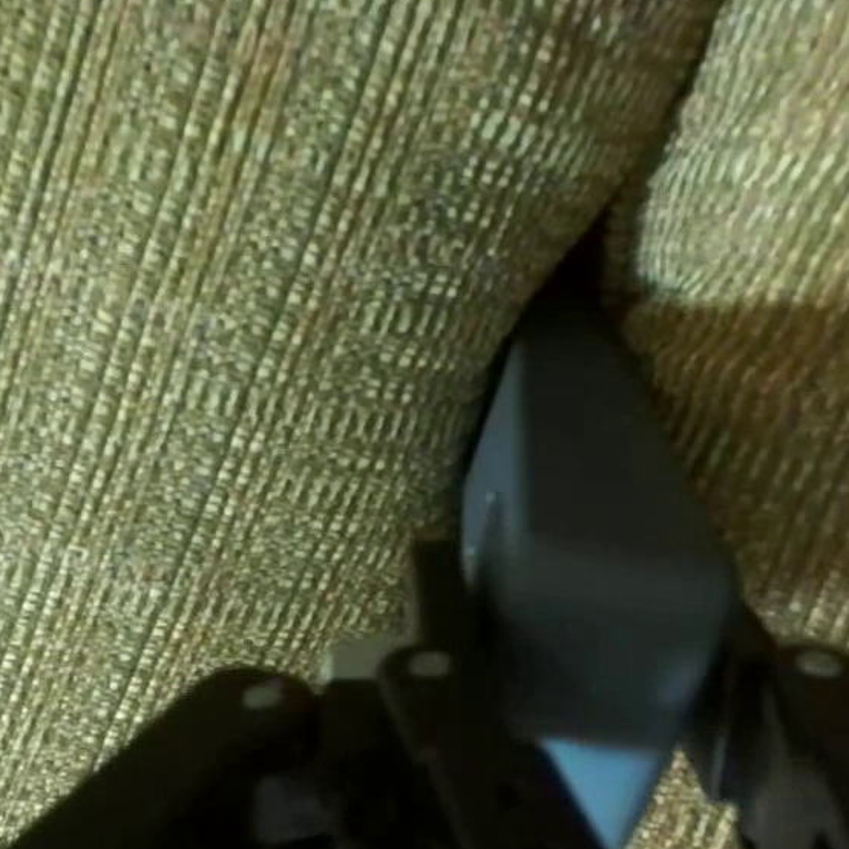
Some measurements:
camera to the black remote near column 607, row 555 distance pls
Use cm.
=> about 13.7 cm
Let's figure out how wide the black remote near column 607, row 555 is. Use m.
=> about 0.031 m
